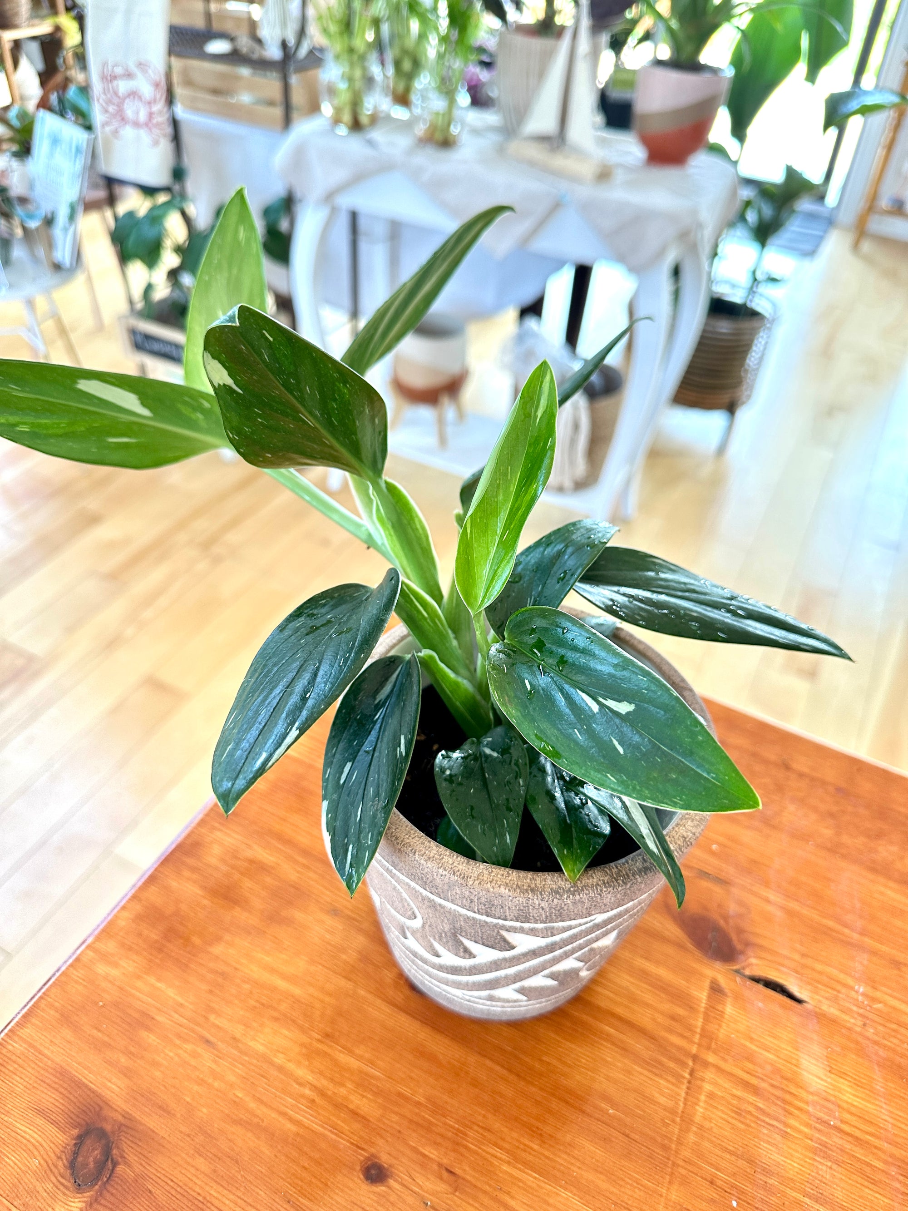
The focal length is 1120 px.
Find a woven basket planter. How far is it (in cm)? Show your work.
Location: (727, 356)
Opposite edges: (701, 407), (761, 302)
Apparent span = sqrt((761 - 701)^2 + (407 - 302)^2) = 121 px
Physical span: about 26.5 cm
Depth = focal length * physical span / apparent span = 1120 * 26.5 / 121 = 245.3 cm
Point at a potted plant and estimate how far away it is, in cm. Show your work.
Location: (740, 308)
Opposite edges: (721, 451), (788, 165)
Apparent span = sqrt((788 - 721)^2 + (451 - 165)^2) = 294 px
Physical span: about 63.9 cm
Depth = focal length * physical span / apparent span = 1120 * 63.9 / 294 = 243.4 cm
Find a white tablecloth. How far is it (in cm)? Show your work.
Location: (525, 188)
Opposite edges: (278, 151), (732, 213)
Apparent span = sqrt((732 - 278)^2 + (213 - 151)^2) = 458 px
Physical span: about 75.4 cm
Depth = focal length * physical span / apparent span = 1120 * 75.4 / 458 = 184.4 cm
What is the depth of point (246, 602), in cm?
208.1
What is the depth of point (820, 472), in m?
2.600
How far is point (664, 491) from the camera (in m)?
2.498
